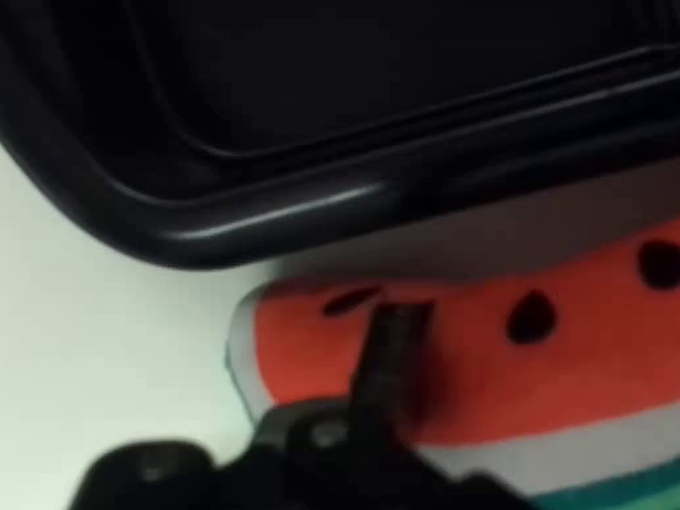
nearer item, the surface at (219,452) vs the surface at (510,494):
The surface at (510,494)
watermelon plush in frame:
Yes
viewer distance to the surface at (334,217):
17 centimeters
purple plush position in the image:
Not in the image
